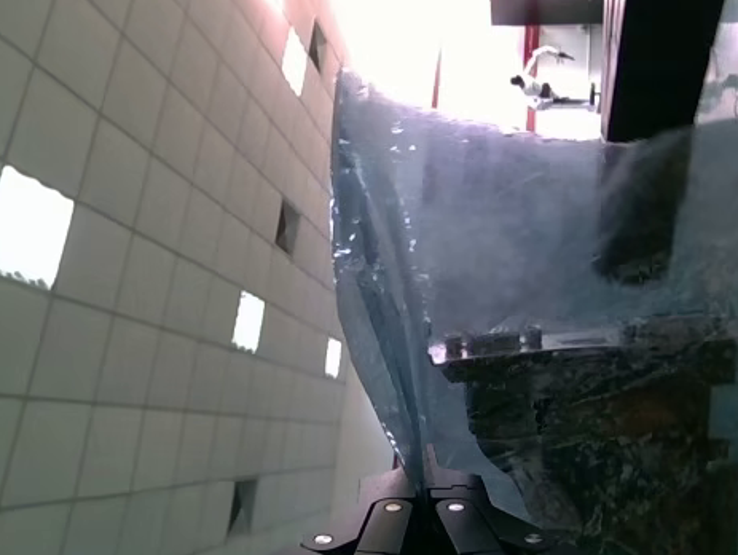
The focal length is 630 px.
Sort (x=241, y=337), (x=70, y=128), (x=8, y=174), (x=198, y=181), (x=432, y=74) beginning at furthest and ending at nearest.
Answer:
(x=432, y=74), (x=241, y=337), (x=198, y=181), (x=70, y=128), (x=8, y=174)

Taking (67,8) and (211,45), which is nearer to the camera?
(67,8)

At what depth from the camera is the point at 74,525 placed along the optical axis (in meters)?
3.989

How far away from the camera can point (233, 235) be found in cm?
561.5

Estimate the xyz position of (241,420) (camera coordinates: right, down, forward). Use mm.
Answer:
(-1180, 1317, 5955)

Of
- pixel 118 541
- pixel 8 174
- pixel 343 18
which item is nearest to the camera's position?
pixel 8 174

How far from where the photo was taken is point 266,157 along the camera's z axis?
6121mm

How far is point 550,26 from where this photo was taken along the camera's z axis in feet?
26.773

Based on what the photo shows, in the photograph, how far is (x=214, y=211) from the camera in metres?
5.273

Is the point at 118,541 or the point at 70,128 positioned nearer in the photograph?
the point at 70,128

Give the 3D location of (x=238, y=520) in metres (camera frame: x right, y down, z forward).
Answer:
(-1.210, 2.251, 5.998)

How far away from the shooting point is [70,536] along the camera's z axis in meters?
3.967

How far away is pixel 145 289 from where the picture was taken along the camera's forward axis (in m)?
4.498

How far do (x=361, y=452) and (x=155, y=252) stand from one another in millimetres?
4878

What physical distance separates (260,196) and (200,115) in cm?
119.9

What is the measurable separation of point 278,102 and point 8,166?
3.316 metres

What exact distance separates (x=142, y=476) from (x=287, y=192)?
3.150 m

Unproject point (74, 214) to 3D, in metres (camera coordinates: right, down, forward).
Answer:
(-1.775, -0.383, 3.804)

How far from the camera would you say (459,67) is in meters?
8.594

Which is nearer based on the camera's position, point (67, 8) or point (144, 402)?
point (67, 8)

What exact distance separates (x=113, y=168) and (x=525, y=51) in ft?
20.037

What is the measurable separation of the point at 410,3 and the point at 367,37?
846mm

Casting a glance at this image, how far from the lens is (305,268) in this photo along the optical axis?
7.129 meters
